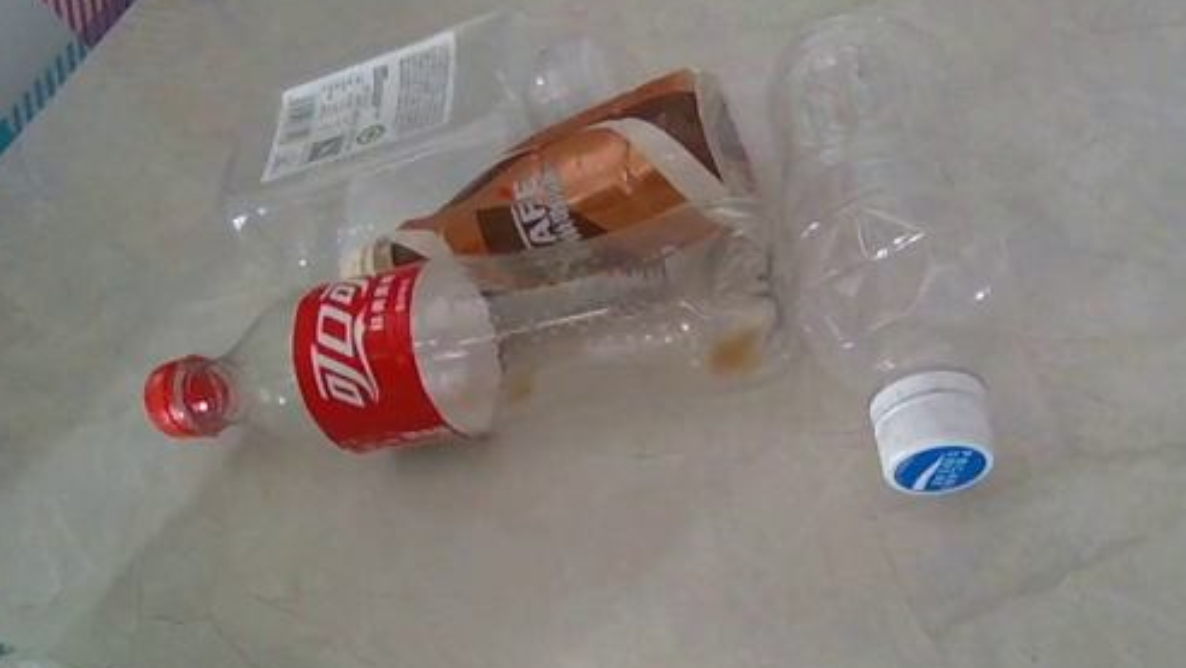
Q1. Which is nearer to us in this shot, the white label or the white-labelled bottle @ column 900, row 276? Reply in plain English.
A1. The white-labelled bottle.

Q2. What's the grasp width for the white-labelled bottle @ column 900, row 276 (millimeters)? Reply in plain English.
A2. 64 millimetres or so.

